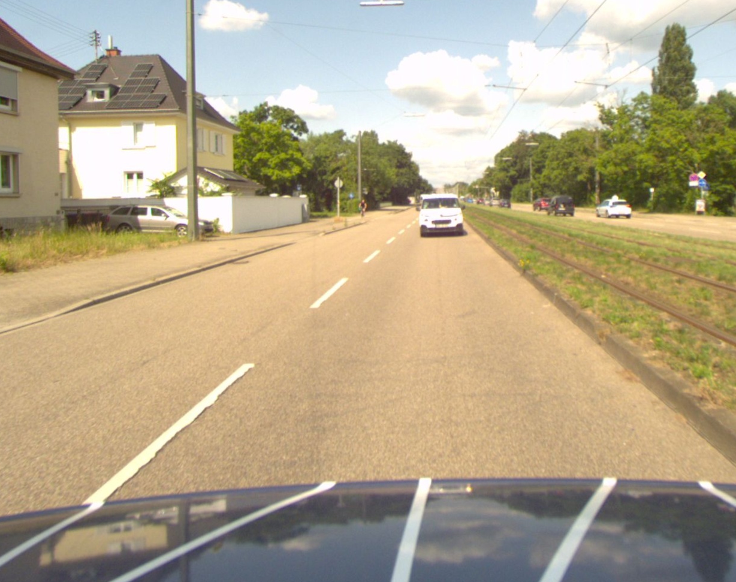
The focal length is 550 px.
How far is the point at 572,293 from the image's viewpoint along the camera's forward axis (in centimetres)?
760

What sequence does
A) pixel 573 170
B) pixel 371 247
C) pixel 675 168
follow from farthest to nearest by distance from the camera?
pixel 573 170 → pixel 675 168 → pixel 371 247

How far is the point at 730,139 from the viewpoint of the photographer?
39.3 m

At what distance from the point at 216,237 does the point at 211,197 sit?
301cm

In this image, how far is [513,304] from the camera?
814cm

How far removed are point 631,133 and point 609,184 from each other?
16925 mm

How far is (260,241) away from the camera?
24.0m

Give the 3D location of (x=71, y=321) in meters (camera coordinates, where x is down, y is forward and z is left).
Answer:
(0.38, 9.21, 4.50)

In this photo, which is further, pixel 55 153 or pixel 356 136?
pixel 356 136

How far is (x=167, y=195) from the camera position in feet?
92.4

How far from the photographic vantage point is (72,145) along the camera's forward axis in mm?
33843

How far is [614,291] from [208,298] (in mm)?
7107

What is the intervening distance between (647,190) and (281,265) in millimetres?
50942

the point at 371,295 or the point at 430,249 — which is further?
the point at 430,249

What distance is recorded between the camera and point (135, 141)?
3337cm

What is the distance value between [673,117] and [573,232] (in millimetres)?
30921

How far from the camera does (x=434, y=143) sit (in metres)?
68.7

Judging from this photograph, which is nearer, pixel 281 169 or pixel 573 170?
pixel 281 169

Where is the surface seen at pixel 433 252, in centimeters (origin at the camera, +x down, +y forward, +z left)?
(-122, 1643, -209)

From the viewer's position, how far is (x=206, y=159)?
1447 inches

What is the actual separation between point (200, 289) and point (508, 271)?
639 centimetres

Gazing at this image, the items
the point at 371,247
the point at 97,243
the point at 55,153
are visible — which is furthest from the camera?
the point at 55,153

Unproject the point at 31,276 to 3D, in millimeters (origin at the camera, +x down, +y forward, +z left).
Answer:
(-474, 13709, 7654)
